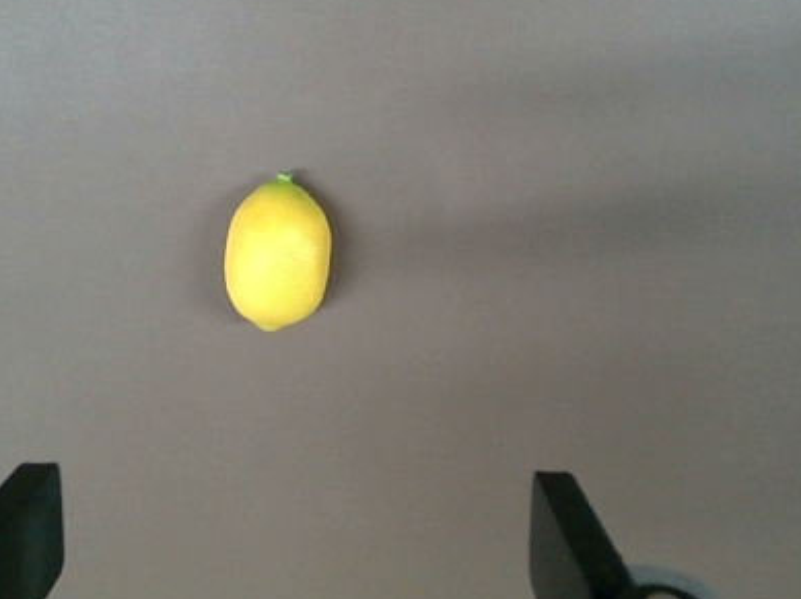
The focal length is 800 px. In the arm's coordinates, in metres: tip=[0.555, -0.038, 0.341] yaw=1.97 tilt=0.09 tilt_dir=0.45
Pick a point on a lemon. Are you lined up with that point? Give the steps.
Lemon: at (281, 239)
Where the gripper would land: (328, 221)
Error right in the picture ~ -0.026 m
Error up in the picture ~ -0.005 m
Picture right, in the arm's axes = (cos(yaw), sin(yaw)) = (cos(1.97), sin(1.97)) = (-0.389, 0.921)
Picture up, in the arm's axes = (-sin(yaw), cos(yaw)) = (-0.921, -0.389)
Move = error right * picture right + error up * picture up = -0.026 * (-0.389, 0.921) + (-0.005) * (-0.921, -0.389) = (0.015, -0.022) m
New position = tip + move = (0.555, -0.038) + (0.015, -0.022) = (0.570, -0.060) m
Distance to move = sqrt(0.015**2 + (-0.022)**2) = 0.027 m
Lined up (within 0.02 m)? 0.027 >= 0.02, so no
